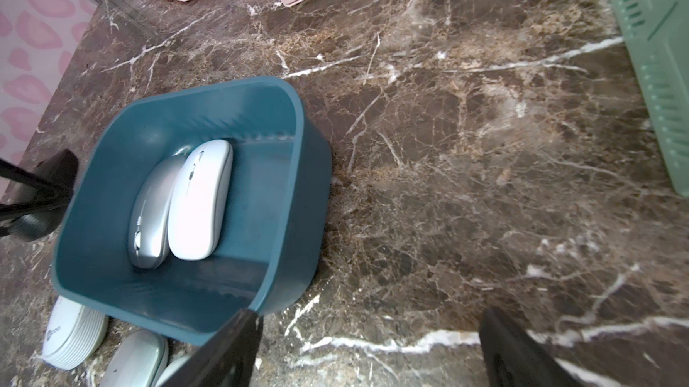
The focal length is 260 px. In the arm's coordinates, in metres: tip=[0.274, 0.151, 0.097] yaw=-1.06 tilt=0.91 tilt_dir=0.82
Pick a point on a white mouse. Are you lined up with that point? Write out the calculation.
White mouse: pixel (201, 201)
Spot straight below the gripper: (415, 310)
Offset right in the image: about -0.186 m
Offset up in the image: about 0.080 m
Image right, in the arm's axes = (cos(yaw), sin(yaw)) = (cos(-1.06), sin(-1.06)) = (0.489, -0.872)
Image up, in the arm's axes = (-sin(yaw), cos(yaw)) = (0.872, 0.489)
Move = offset right * image right + offset up * image up = -0.186 * (0.489, -0.872) + 0.080 * (0.872, 0.489) = (-0.021, 0.201) m
Target = tip + move = (0.274, 0.151) + (-0.021, 0.201) = (0.253, 0.352) m
Distance to move = sqrt((-0.021)^2 + 0.201^2) = 0.202 m
Lined up (within 0.02 m)? 0.202 >= 0.02, so no
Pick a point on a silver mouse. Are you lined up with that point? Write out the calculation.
Silver mouse: pixel (153, 213)
Spot straight below the gripper: (415, 310)
Offset right in the image: about -0.248 m
Offset up in the image: about 0.075 m
Image right, in the arm's axes = (cos(yaw), sin(yaw)) = (cos(-1.06), sin(-1.06)) = (0.489, -0.872)
Image up, in the arm's axes = (-sin(yaw), cos(yaw)) = (0.872, 0.489)
Move = offset right * image right + offset up * image up = -0.248 * (0.489, -0.872) + 0.075 * (0.872, 0.489) = (-0.056, 0.253) m
Target = tip + move = (0.274, 0.151) + (-0.056, 0.253) = (0.218, 0.404) m
Distance to move = sqrt((-0.056)^2 + 0.253^2) = 0.259 m
Lined up (within 0.02 m)? 0.259 >= 0.02, so no
